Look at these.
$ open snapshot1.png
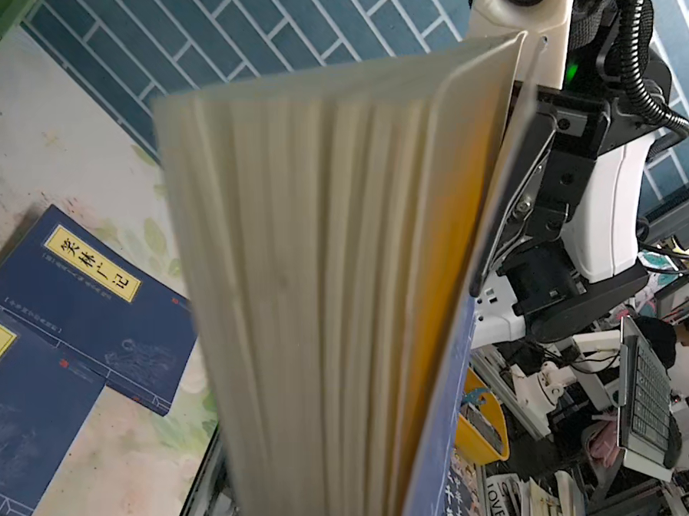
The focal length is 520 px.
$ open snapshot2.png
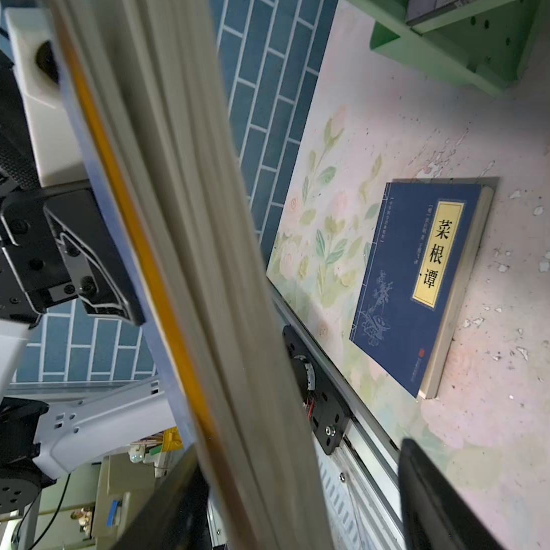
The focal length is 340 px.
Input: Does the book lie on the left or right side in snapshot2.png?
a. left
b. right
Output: b.
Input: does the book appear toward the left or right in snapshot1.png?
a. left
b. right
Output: a.
